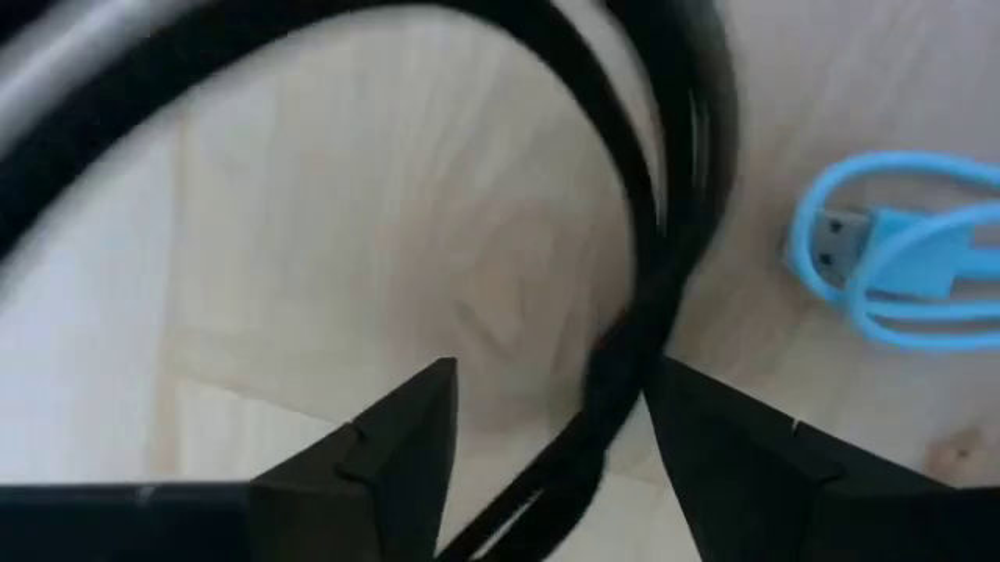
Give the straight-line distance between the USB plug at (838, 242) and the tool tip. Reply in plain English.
About 62 millimeters.
